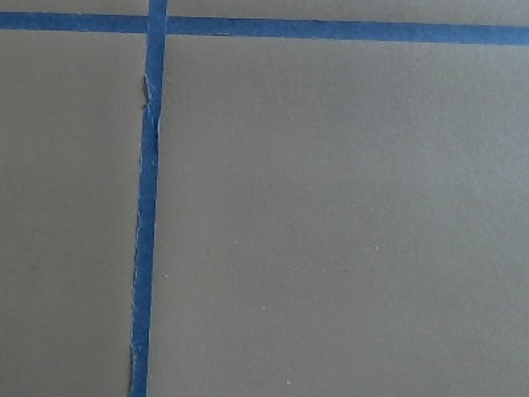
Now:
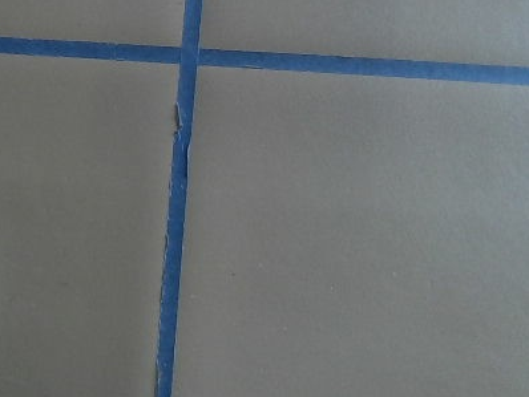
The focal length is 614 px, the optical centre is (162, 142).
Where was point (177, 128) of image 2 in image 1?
[146, 101]
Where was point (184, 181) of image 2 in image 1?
[154, 156]
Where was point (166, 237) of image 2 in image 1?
[138, 215]
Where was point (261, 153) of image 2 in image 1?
[234, 125]
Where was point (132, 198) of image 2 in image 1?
[100, 176]
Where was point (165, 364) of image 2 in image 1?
[140, 348]
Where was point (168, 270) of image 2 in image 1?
[140, 250]
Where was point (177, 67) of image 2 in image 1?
[144, 36]
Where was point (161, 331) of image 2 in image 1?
[135, 313]
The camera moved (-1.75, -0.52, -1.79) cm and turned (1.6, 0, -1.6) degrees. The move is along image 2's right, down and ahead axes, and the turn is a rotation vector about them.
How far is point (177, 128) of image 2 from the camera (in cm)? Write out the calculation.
In image 1: (146, 101)
Lens distortion: small
Without the rotation = (146, 101) rotated by (-1.6, 0, 1.6) degrees = (147, 118)
Disparity in x = 147 − 177 = -30 px
Pixels from centre = 147 − 162 = -15 px
Depth = (focal length × move right − pixels from centre × move ahead) / disparity = (614 × (-1.75) − (-15) × (-1.79)) / (-30) = (-1074.5 − 26.85) / (-30) = -1101.35 / (-30) = 36.7 cm
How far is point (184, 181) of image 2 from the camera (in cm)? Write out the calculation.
In image 1: (154, 156)
Lens distortion: small
Without the rotation = (154, 156) rotated by (-1.6, 0, 1.6) degrees = (153, 173)
Disparity in x = 153 − 184 = -31 px
Pixels from centre = 153 − 162 = -9 px
Depth = (focal length × move right − pixels from centre × move ahead) / disparity = (614 × (-1.75) − (-9) × (-1.79)) / (-31) = (-1074.5 − 16.11) / (-31) = -1090.61 / (-31) = 35.2 cm
